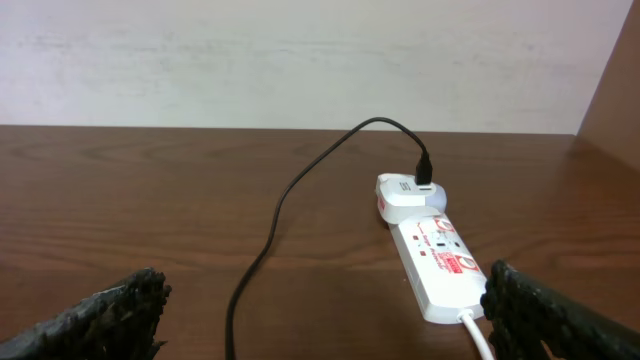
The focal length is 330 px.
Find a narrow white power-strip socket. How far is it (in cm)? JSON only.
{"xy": [447, 279], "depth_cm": 27.9}
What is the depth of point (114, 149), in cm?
52.2
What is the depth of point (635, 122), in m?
0.509
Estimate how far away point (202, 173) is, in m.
0.464
